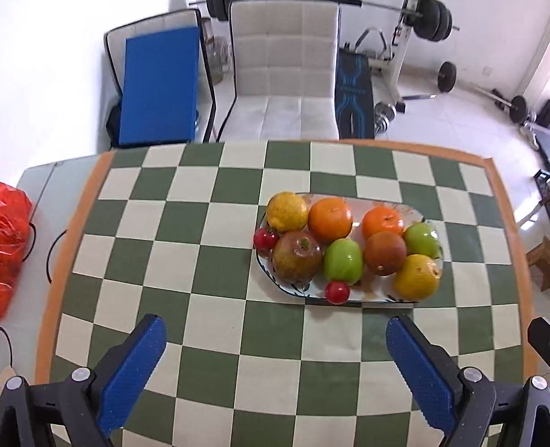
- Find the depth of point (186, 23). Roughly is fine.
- 77cm
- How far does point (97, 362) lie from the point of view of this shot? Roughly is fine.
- 31cm
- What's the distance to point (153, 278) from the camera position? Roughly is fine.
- 38cm
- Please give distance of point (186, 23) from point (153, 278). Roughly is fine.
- 91cm
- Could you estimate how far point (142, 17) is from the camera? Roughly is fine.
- 98cm
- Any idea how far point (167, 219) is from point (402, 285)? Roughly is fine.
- 37cm
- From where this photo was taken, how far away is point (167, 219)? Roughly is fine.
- 43cm
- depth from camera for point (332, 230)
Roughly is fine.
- 36cm
